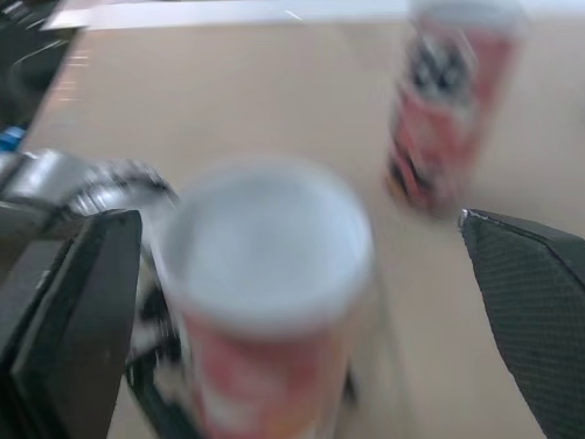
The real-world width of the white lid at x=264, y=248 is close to 7.0 centimeters.
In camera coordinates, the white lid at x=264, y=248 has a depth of 15.5 centimeters.
